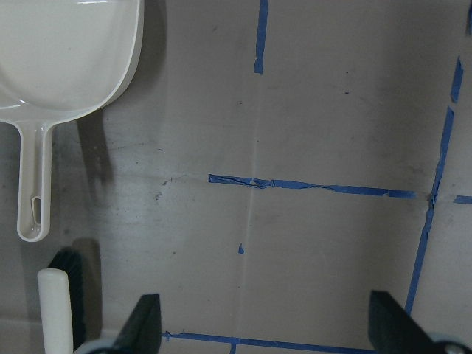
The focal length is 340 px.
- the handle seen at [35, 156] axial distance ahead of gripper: 22 cm.
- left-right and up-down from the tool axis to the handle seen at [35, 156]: Left 23 cm and up 6 cm.
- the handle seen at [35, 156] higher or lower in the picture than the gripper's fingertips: Higher.
